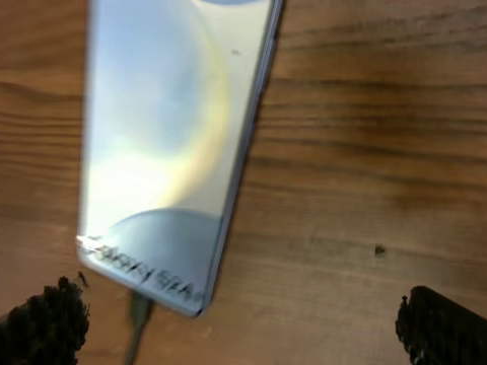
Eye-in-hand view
Operator: Determine if the end effector, advanced 78mm along its pointing direction, would still be short of the phone at 181,51.
Robot: no
Operator: image from the wrist: is it up or down to get on the phone at 181,51
Robot: up
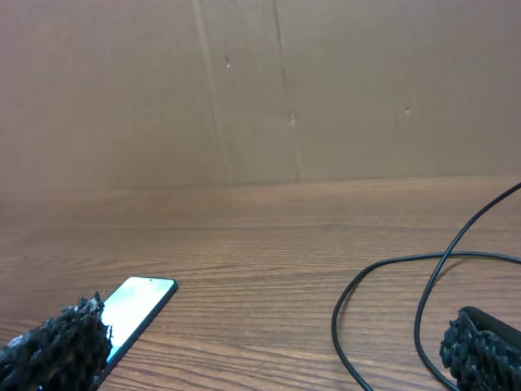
Operator: Determine if the end effector, advanced 110mm along its pointing direction, would still be short of the phone at 137,302.
Robot: yes
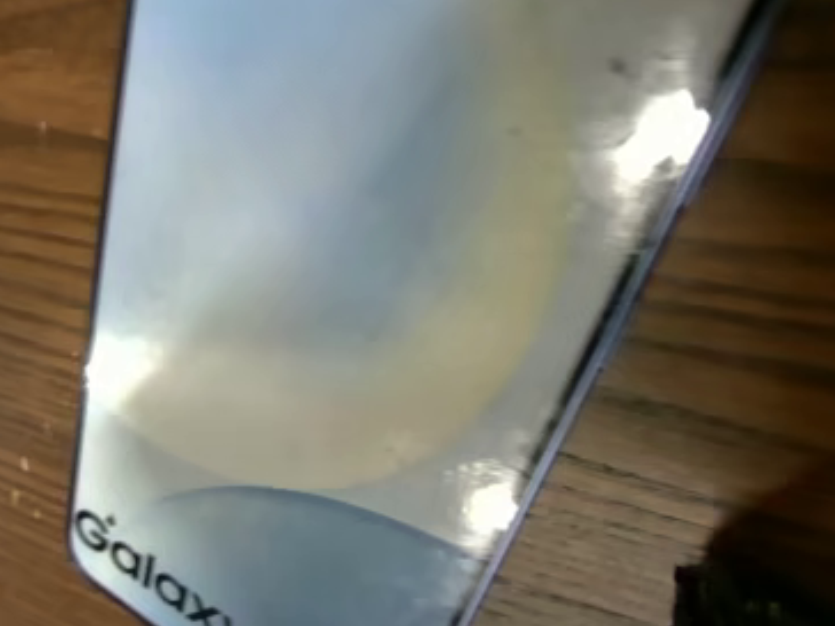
Operator: Determine if the end effector, advanced 39mm along its pointing direction, would still be short of the phone at 434,76.
Robot: no
